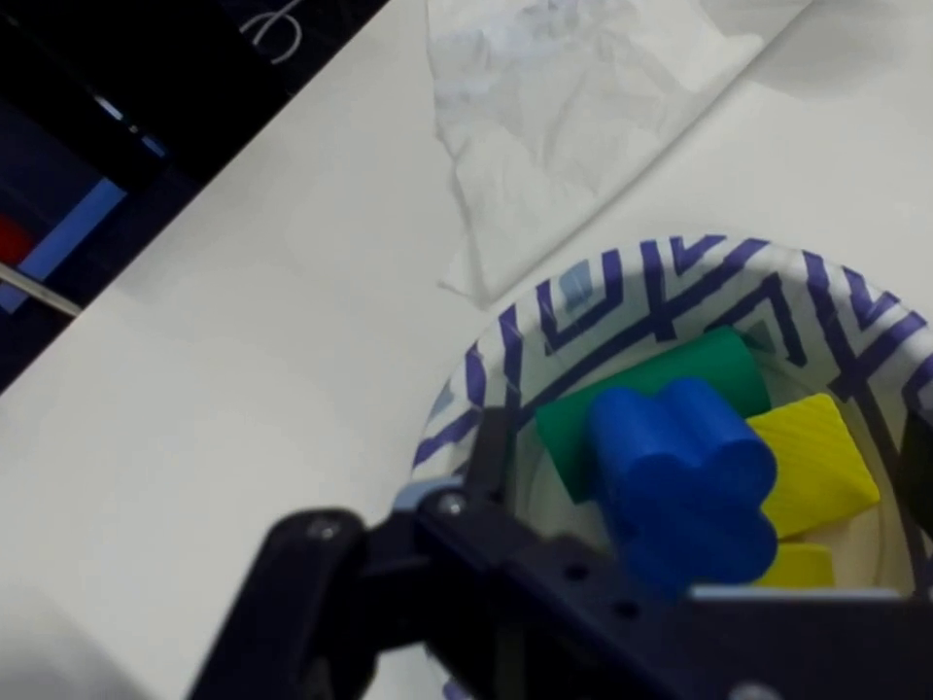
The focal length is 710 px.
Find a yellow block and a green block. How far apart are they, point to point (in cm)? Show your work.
Yellow block: pixel (824, 492), depth: about 17.7 cm
Green block: pixel (711, 358), depth: about 19.6 cm
Offset in the image plane: about 4.1 cm
Depth offset = 19.6 - 17.7 = 1.9 cm
Distance = sqrt(offset in the image plane^2 + depth offset^2) = sqrt(4.1^2 + 1.9^2) = 4.5 cm
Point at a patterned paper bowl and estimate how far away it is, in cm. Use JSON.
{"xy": [837, 341], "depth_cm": 19.6}
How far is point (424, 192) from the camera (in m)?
0.27
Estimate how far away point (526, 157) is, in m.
0.26
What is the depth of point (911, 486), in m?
0.15
